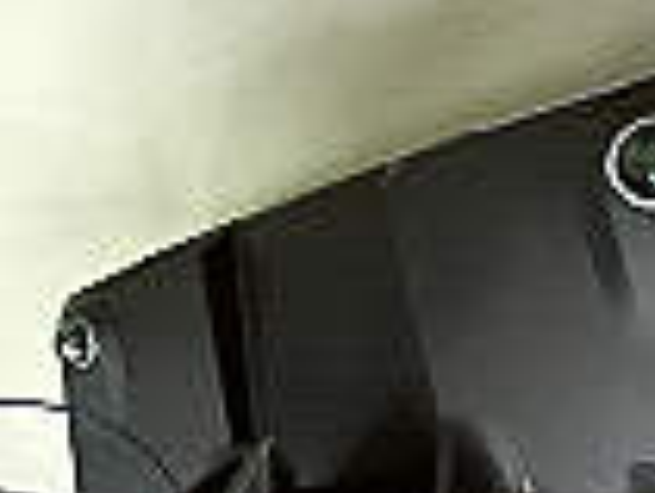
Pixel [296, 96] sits 29.7 inches from the camera.
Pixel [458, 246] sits 14.7 inches from the camera.
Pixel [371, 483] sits 17.4 inches from the camera.
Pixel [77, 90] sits 37.9 inches from the camera.
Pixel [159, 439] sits 21.0 inches from the camera.
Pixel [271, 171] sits 30.9 inches from the camera.
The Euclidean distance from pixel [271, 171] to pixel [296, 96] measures 4.3 inches.
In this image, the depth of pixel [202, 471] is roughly 19.8 inches.
